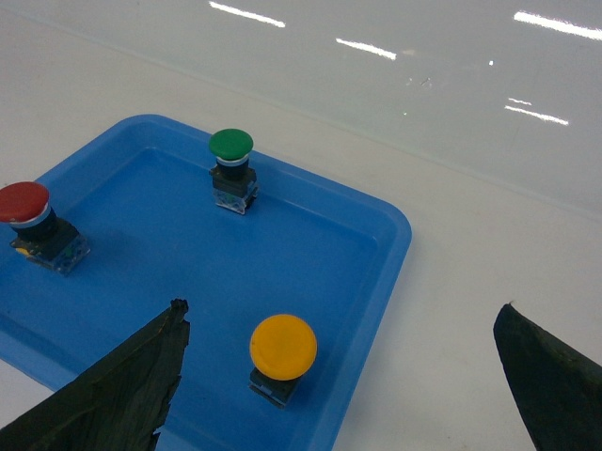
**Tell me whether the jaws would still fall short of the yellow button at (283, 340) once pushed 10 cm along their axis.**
No

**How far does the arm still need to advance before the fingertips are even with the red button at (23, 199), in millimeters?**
About 160 mm

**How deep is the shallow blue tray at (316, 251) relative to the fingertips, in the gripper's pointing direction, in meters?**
About 0.220 m

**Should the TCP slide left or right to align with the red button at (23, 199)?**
Left

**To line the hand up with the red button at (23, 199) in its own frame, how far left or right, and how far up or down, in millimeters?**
210 mm left / 40 mm down

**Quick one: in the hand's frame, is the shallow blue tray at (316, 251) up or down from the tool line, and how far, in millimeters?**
120 mm down

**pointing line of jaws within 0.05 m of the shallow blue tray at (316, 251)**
No

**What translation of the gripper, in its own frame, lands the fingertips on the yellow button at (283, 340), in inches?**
0.9 in left / 3.6 in down / 3.2 in forward

